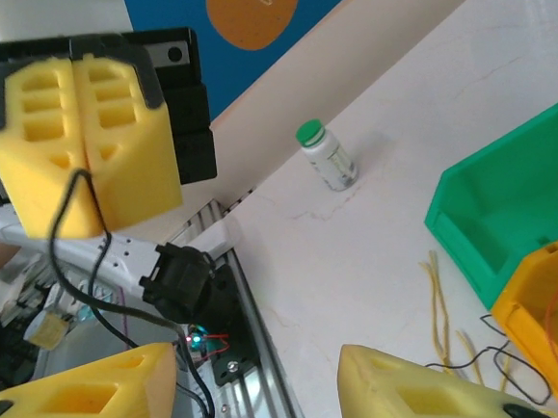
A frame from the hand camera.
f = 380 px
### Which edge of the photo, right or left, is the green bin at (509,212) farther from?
Left.

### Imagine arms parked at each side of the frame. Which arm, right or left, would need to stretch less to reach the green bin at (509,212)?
Right.

